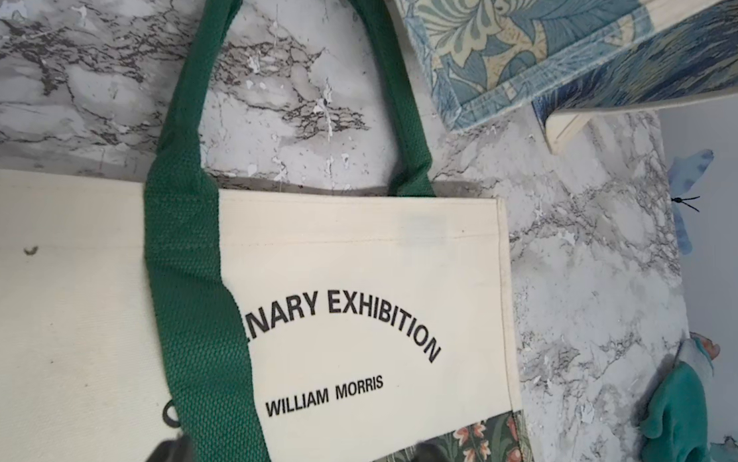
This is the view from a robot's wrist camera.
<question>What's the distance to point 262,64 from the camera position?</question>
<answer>~10.0 in.</answer>
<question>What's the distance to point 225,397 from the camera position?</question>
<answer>~8.4 in.</answer>
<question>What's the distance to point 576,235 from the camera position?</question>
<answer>~19.5 in.</answer>
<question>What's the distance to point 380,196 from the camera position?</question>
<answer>~12.3 in.</answer>
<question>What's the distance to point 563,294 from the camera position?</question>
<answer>~18.4 in.</answer>
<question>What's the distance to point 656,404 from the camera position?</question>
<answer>~21.4 in.</answer>
